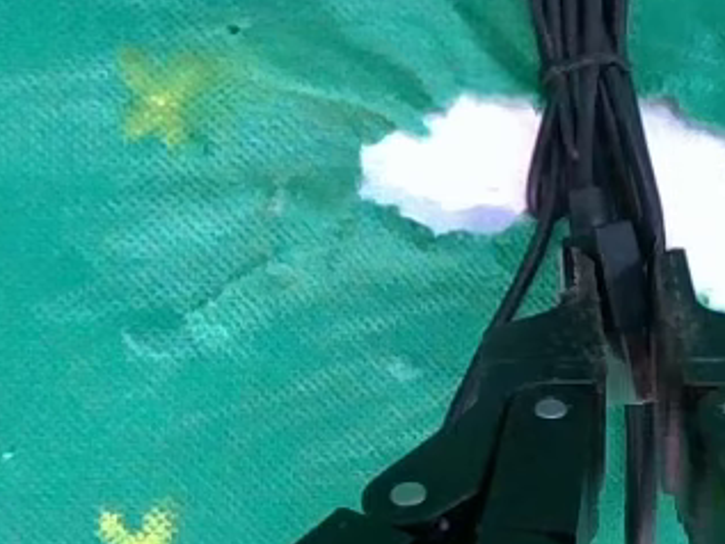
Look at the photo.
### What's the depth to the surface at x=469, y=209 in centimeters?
Around 19.8 cm.

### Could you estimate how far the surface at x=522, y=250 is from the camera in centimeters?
Around 19.8 cm.

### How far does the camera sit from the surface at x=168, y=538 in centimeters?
Around 19.3 cm.

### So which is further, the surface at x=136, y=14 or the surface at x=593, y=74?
The surface at x=136, y=14.

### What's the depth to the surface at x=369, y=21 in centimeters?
Around 19.7 cm.

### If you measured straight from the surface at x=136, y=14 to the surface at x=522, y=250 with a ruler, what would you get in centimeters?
Around 8.5 cm.

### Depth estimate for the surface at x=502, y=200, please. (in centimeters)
Around 19.8 cm.

